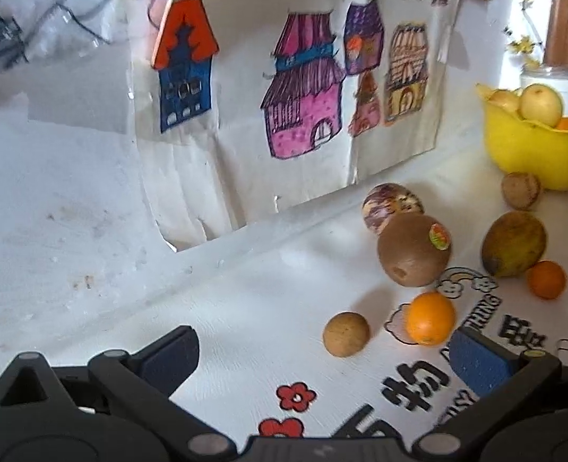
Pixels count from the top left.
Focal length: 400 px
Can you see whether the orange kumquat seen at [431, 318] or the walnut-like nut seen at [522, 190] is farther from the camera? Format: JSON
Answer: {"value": "walnut-like nut"}
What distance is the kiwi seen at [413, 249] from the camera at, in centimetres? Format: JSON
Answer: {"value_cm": 26.7}
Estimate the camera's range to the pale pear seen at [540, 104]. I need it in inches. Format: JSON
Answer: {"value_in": 13.9}
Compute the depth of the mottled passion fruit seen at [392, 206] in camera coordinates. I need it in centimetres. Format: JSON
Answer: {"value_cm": 32.0}
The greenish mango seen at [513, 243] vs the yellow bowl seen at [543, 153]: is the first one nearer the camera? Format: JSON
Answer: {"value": true}
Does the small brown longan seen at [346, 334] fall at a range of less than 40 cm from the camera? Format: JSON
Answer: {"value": true}
